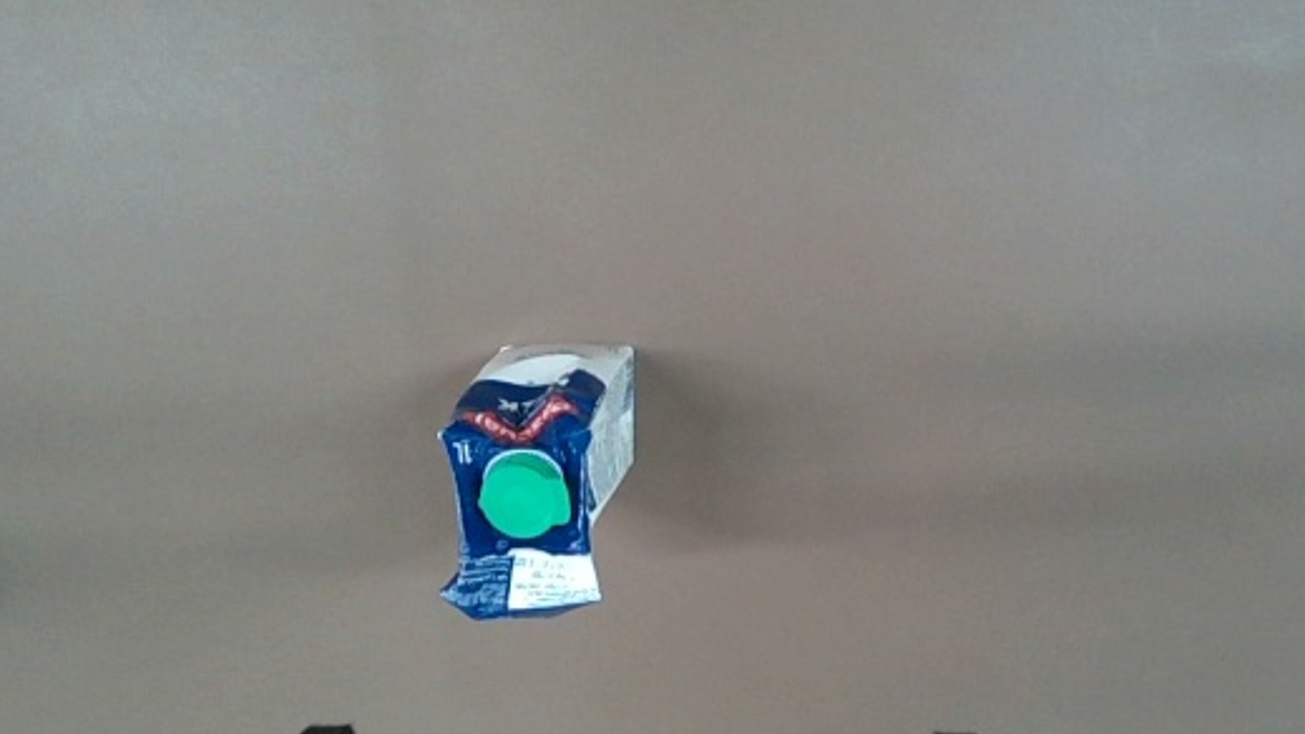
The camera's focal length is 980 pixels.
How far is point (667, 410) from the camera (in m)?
0.562
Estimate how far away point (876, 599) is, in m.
0.595
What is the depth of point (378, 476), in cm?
56.6
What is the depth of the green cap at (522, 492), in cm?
37.9
